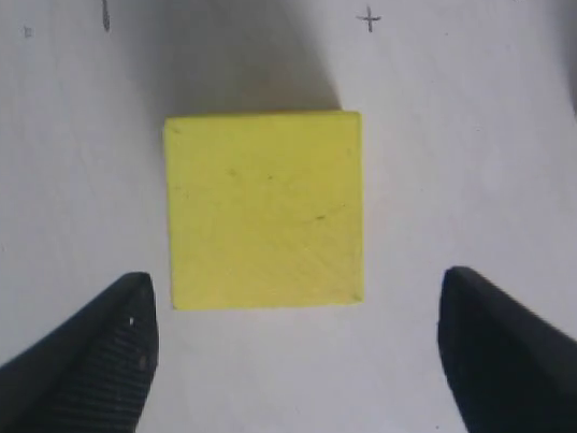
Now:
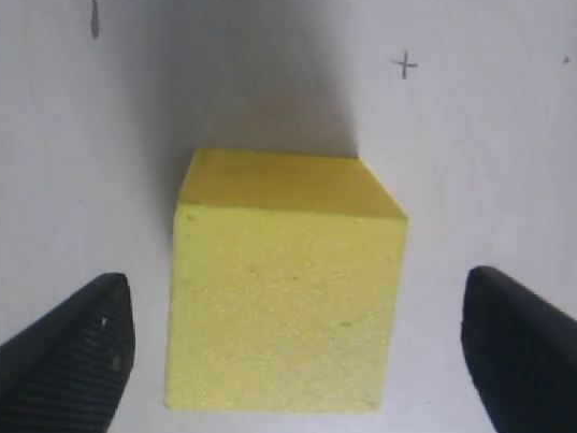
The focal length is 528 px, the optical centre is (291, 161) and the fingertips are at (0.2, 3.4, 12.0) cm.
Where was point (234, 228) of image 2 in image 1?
[213, 136]
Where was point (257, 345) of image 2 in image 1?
[245, 243]
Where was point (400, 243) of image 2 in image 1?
[357, 135]
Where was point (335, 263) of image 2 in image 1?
[303, 160]
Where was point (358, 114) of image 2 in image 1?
[334, 69]
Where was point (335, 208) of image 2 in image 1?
[299, 114]
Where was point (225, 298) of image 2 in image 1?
[212, 200]
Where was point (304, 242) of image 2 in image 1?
[273, 143]
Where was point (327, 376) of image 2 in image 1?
[311, 270]
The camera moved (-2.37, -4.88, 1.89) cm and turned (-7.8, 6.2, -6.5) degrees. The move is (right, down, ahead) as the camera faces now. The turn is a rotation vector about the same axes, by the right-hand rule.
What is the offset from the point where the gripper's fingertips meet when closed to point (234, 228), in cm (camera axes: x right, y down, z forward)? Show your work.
Match in image 1: (213, 136)
Lens distortion: small
Without the rotation = (213, 136) rotated by (7.8, -6.2, 6.5) degrees = (159, 49)
Disparity in y = 49 − 228 = -179 px
Pixels from centre = 49 − 161 = -112 px
Depth = (focal length × move down − pixels from centre × move ahead) ÷ disparity = (528 × (-4.88) − (-112) × 1.89) ÷ (-179) = (-2576.64 − (-211.68)) ÷ (-179) = -2364.96 ÷ (-179) = 13.2 cm
Right of the camera = (x − centre x) × depth ÷ focal length = (234 − 291) × 13.2 ÷ 528 = -1.4 cm
Down from the camera = (y − centre y) × depth ÷ focal length = (228 − 161) × 13.2 ÷ 528 = 1.7 cm
From the fingertips = (right, down, depth) − fingertips = (-1.4, 1.7, 13.2) − (0.2, 3.4, 12.0) = (-1.6, -1.7, 1.2) cm
Between the fingers? no
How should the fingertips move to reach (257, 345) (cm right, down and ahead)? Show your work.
Match in image 1: (245, 243)
Lens distortion: small
Without the rotation = (245, 243) rotated by (7.8, -6.2, 6.5) degrees = (183, 162)
Disparity in y = 162 − 345 = -183 px
Pixels from centre = 162 − 161 = 1 px
Depth = (focal length × move down − pixels from centre × move ahead) ÷ disparity = (528 × (-4.88) − 1 × 1.89) ÷ (-183) = (-2576.64 − 1.89) ÷ (-183) = -2578.53 ÷ (-183) = 14.1 cm
Right of the camera = (x − centre x) × depth ÷ focal length = (257 − 291) × 14.1 ÷ 528 = -0.9 cm
Down from the camera = (y − centre y) × depth ÷ focal length = (345 − 161) × 14.1 ÷ 528 = 4.9 cm
From the fingertips = (right, down, depth) − fingertips = (-0.9, 4.9, 14.1) − (0.2, 3.4, 12.0) = (-1.1, 1.5, 2.1) cm
Between the fingers? no
